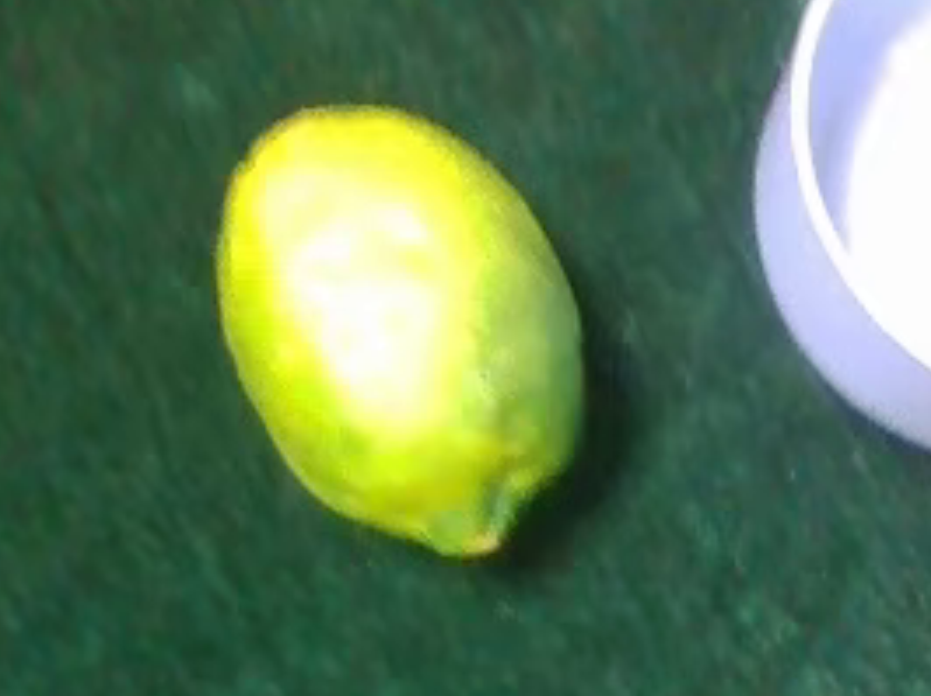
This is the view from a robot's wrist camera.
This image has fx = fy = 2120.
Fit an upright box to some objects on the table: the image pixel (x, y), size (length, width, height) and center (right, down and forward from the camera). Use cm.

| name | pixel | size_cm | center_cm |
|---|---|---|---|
| green lime | [404, 330] | [8.2, 5.7, 5.8] | [-1.5, 0.1, 39.9] |

